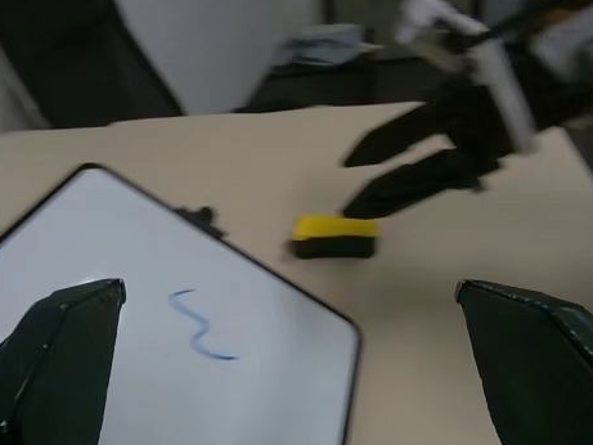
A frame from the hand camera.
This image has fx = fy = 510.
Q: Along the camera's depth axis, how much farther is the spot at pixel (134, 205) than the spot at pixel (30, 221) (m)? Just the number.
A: 0.047
